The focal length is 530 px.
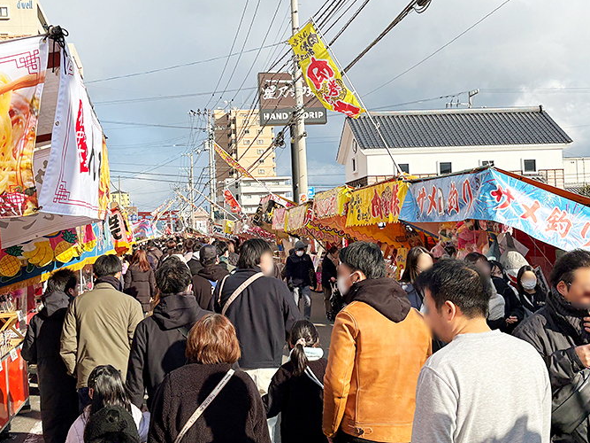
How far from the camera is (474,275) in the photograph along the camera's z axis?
6.87 feet

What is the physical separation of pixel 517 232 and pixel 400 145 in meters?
23.8

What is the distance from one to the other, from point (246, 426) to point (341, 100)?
27.6 feet

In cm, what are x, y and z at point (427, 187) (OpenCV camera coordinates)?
(189, -49, 759)

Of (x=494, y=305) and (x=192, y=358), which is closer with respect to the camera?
(x=192, y=358)

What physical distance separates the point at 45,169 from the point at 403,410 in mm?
2946

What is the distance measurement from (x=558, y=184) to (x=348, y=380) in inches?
1188

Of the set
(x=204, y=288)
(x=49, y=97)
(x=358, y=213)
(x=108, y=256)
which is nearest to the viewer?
(x=49, y=97)

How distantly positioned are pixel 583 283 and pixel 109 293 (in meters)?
3.74

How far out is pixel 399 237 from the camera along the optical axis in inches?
431

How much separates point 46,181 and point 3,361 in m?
3.08

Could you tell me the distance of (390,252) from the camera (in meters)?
11.4

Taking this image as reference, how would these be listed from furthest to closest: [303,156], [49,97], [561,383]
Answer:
[303,156] > [49,97] > [561,383]

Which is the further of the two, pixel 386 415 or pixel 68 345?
pixel 68 345

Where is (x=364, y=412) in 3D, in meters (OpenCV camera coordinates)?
(0.38, 1.02, 2.84)

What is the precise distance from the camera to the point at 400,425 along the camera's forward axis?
287cm

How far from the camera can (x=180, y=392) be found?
2780 millimetres

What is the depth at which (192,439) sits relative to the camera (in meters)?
2.73

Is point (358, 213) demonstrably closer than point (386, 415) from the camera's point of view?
No

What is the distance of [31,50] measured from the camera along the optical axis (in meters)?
3.71

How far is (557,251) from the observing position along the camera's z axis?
7270 millimetres

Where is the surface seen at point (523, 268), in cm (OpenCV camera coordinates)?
(234, 48, 548)

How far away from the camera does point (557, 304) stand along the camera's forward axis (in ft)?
8.79
